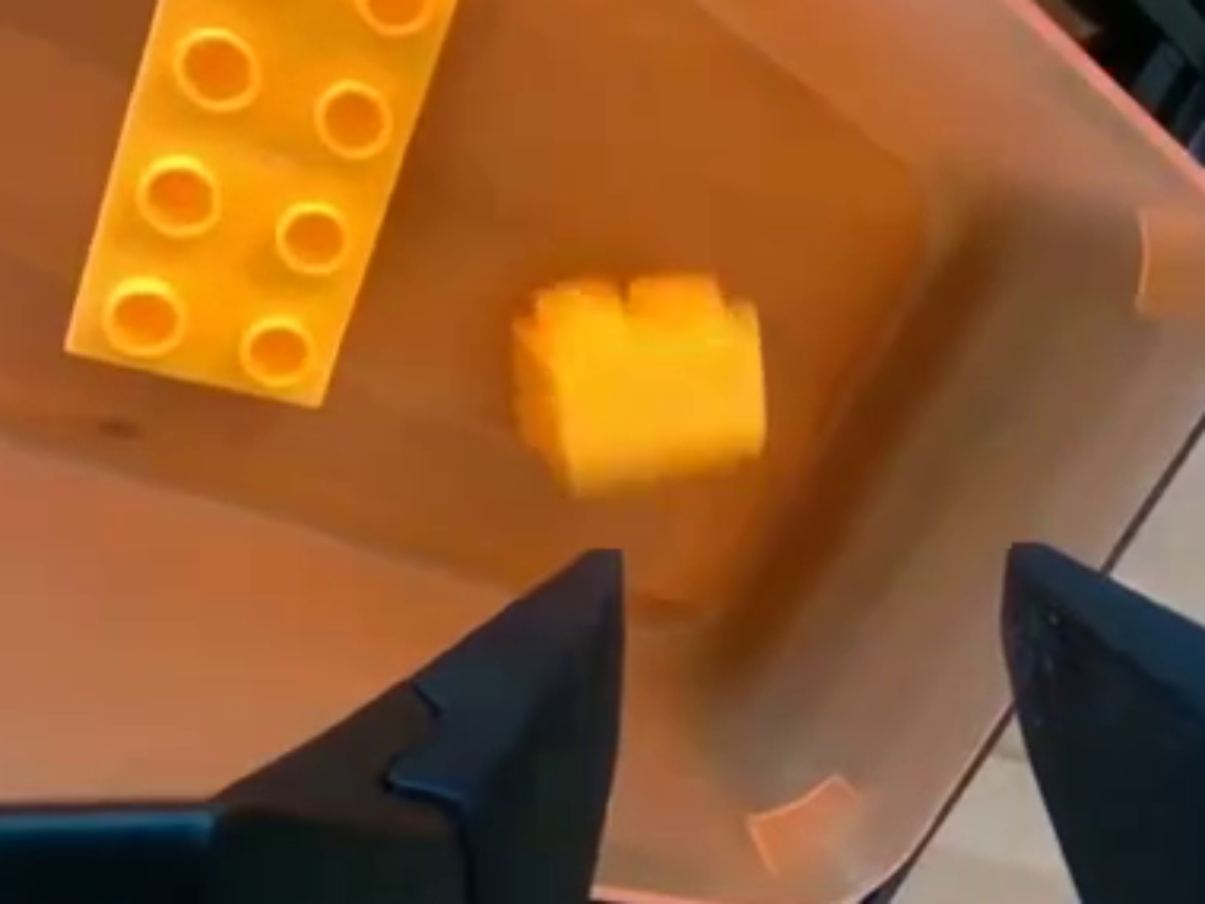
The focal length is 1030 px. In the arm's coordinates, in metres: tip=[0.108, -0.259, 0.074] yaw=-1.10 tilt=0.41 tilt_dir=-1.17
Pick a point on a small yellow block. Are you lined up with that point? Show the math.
Small yellow block: pixel (638, 385)
Going straight down, the gripper lands at: (655, 410)
Gap right in the picture ≈ -0.002 m
Gap up in the picture ≈ 0.003 m
Picture right, in the arm's axes = (cos(yaw), sin(yaw)) = (cos(-1.10), sin(-1.10)) = (0.454, -0.891)
Picture up, in the arm's axes = (-sin(yaw), cos(yaw)) = (0.891, 0.454)
Move = gap right × picture right + gap up × picture up = -0.002 × (0.454, -0.891) + 0.003 × (0.891, 0.454) = (0.002, 0.003) m
Goal = tip + move = (0.108, -0.259) + (0.002, 0.003) = (0.110, -0.256) m
Length of the move = √(0.002² + 0.003²) = 0.004 m
Lined up (within 0.02 m)? 0.004 < 0.02, so yes
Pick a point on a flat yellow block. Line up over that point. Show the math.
Flat yellow block: pixel (264, 166)
Going straight down, the gripper lands at: (655, 410)
Gap right in the picture ≈ -0.049 m
Gap up in the picture ≈ 0.038 m
Picture right, in the arm's axes = (cos(yaw), sin(yaw)) = (cos(-1.10), sin(-1.10)) = (0.454, -0.891)
Picture up, in the arm's axes = (-sin(yaw), cos(yaw)) = (0.891, 0.454)
Move = gap right × picture right + gap up × picture up = -0.049 × (0.454, -0.891) + 0.038 × (0.891, 0.454) = (0.012, 0.061) m
Goal = tip + move = (0.108, -0.259) + (0.012, 0.061) = (0.120, -0.198) m
Length of the move = √(0.012² + 0.061²) = 0.062 m
Already lined up (within 0.02 m)? 0.062 ≥ 0.02, so no
